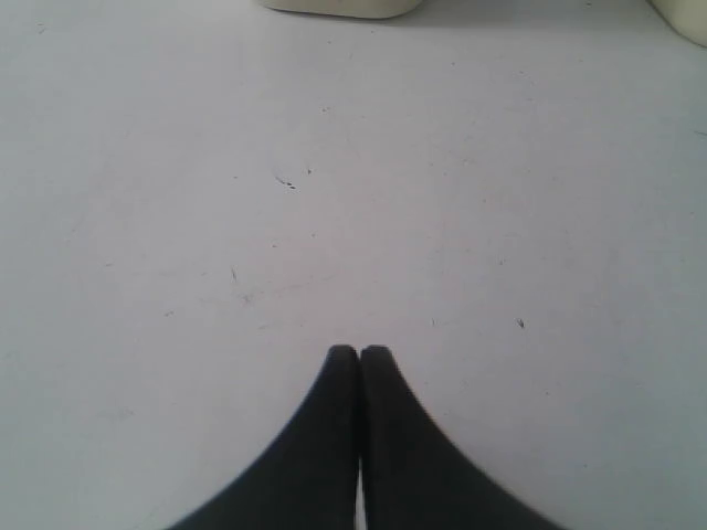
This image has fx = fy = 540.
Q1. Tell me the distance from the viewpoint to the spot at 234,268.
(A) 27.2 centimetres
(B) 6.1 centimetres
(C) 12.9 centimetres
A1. A

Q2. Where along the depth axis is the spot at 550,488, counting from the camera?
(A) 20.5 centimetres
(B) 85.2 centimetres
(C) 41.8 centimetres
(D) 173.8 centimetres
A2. A

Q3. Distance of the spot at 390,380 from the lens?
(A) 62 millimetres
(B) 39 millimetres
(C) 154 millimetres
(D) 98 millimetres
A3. D

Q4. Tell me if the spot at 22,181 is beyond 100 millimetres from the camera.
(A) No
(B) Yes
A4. B

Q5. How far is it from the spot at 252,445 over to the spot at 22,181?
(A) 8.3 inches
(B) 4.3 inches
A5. A

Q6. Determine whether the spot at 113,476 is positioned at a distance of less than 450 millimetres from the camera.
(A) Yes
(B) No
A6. A

